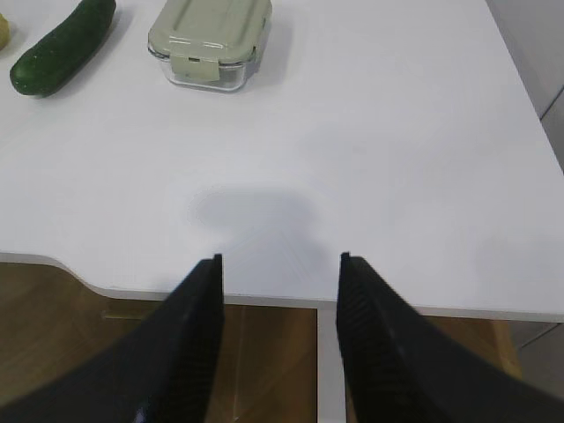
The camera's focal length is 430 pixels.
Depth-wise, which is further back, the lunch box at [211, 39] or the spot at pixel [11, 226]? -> lunch box at [211, 39]
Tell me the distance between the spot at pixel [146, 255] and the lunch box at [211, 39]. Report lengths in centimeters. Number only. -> 19.9
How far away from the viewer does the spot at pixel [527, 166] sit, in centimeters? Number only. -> 41.4
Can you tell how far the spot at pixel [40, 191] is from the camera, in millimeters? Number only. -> 352
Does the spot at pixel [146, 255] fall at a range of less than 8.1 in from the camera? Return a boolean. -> false
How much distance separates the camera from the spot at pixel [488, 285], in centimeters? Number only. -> 33.9
